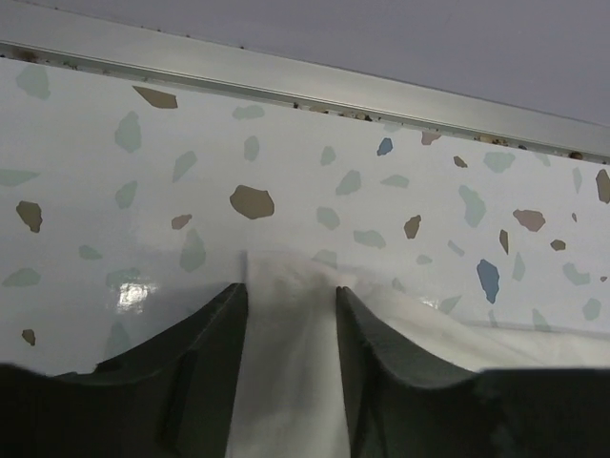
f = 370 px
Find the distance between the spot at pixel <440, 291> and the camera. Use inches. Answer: 7.0 in
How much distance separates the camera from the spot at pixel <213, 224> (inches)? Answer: 6.1 in
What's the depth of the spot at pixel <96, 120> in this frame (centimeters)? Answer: 14.8 cm
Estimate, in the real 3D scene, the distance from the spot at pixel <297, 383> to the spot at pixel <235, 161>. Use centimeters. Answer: 9.7 cm
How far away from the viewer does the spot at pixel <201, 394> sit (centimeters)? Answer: 7.8 cm
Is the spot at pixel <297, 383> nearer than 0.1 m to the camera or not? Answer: no
